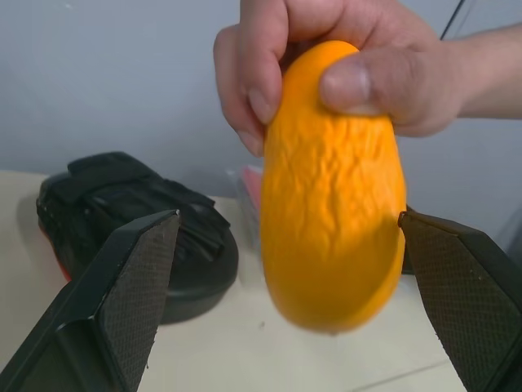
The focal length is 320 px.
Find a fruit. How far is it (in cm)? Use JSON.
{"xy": [333, 188], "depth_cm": 10.0}
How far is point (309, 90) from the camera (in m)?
0.116
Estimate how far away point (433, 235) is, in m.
0.085
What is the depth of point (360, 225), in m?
0.096
